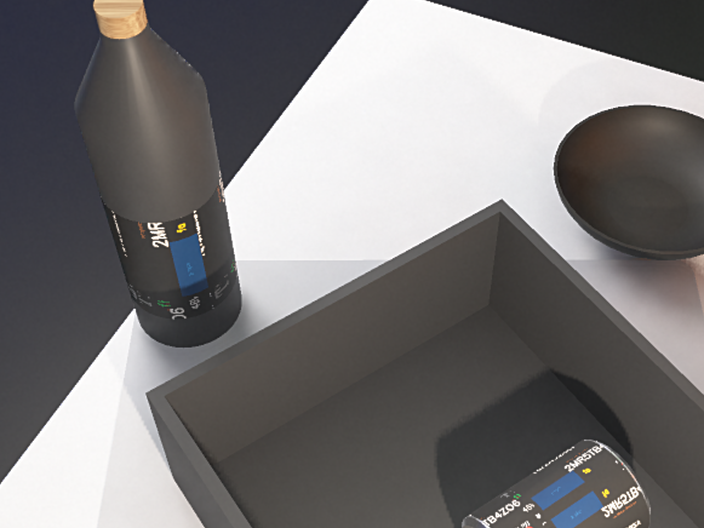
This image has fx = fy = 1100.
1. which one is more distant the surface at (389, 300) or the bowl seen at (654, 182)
bowl seen at (654, 182)
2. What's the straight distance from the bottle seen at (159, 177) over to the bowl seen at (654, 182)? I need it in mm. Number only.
474
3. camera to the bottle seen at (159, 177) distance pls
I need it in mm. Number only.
735
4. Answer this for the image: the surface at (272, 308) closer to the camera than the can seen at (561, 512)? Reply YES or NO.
NO
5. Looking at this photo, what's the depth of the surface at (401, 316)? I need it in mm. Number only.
835
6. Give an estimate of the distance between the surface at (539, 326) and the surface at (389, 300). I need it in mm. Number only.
125
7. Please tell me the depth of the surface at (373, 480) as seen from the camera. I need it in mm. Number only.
809
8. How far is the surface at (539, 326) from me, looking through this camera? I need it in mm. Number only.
845
